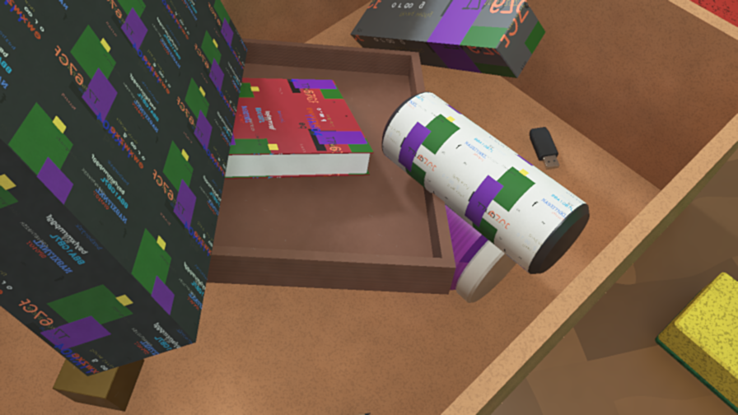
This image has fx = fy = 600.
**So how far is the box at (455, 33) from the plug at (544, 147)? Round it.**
I get 6 inches.

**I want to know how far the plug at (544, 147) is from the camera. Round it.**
The plug at (544, 147) sits about 22 inches away.

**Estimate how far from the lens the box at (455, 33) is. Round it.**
The box at (455, 33) sits about 20 inches away.

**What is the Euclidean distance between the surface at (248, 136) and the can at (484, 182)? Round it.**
About 6 inches, straight-line.

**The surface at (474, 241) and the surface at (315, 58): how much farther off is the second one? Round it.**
Looks like 4 inches.

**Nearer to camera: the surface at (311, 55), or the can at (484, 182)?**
The nearer one is the can at (484, 182).

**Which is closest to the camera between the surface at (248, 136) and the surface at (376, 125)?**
The nearer one is the surface at (248, 136).

